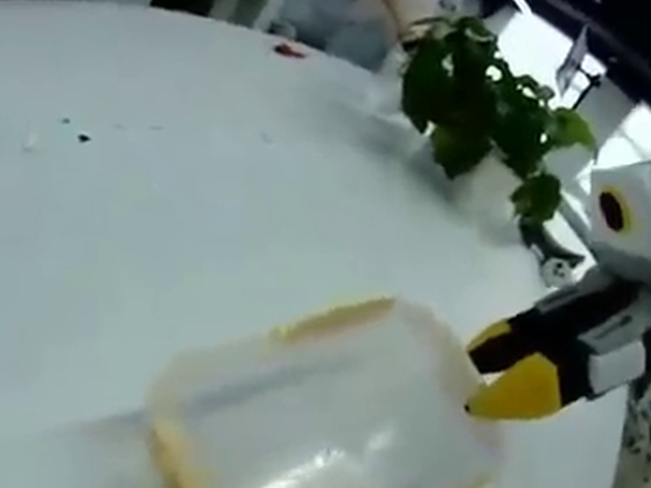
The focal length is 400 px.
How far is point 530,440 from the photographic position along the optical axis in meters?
0.330

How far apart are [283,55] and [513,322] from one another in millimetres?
791

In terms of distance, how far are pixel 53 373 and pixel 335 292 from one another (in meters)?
0.214

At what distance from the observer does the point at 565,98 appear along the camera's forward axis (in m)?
1.862

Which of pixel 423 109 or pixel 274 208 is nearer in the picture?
pixel 274 208

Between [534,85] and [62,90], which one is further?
[534,85]

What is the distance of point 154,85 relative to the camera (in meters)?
0.425

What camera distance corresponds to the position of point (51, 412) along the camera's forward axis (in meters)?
0.140

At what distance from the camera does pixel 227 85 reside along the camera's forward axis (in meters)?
0.527

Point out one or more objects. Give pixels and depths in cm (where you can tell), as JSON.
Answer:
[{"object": "potted green plant", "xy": [481, 103], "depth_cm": 54.4}, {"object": "clear plastic container", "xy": [332, 440]}]

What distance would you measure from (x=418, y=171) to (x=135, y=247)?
532mm

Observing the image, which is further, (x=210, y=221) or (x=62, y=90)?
(x=62, y=90)

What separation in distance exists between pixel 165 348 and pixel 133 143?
208 mm

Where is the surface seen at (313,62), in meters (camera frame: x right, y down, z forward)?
(-0.014, -0.451, 0.914)

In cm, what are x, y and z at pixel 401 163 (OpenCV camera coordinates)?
(12.8, -13.6, 65.1)

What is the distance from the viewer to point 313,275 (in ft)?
1.028

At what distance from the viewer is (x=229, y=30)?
811 millimetres

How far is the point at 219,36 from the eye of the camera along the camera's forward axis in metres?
0.732
